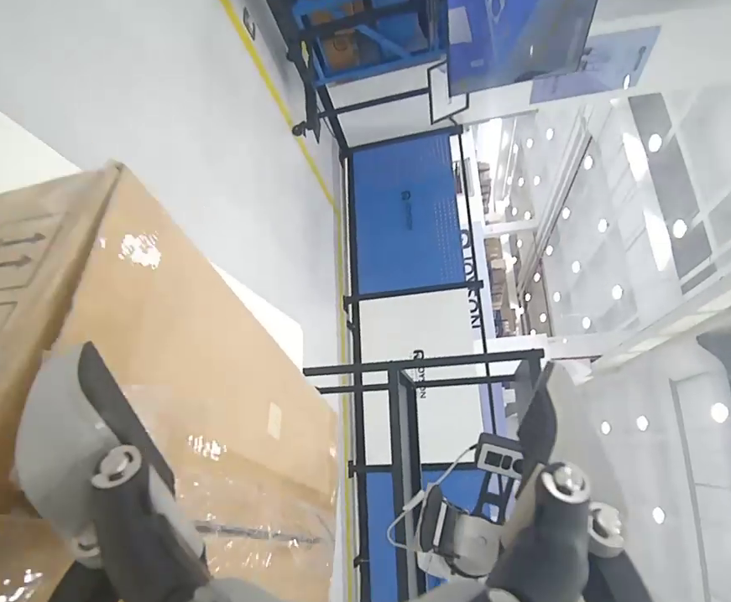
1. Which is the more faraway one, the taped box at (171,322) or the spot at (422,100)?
the spot at (422,100)
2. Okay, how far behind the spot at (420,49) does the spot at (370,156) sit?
approx. 0.97 m
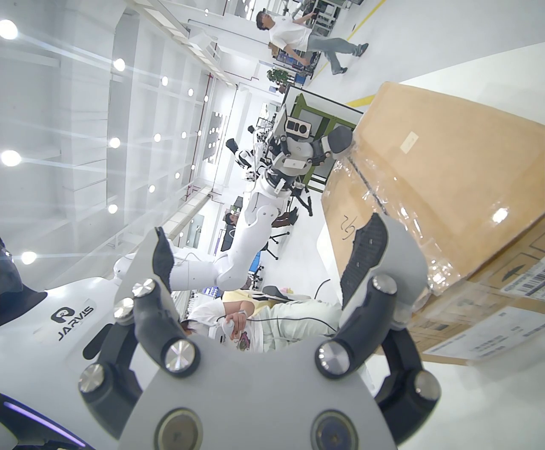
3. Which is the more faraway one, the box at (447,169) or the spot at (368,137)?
the spot at (368,137)
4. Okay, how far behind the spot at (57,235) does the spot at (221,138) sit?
approx. 2.90 m
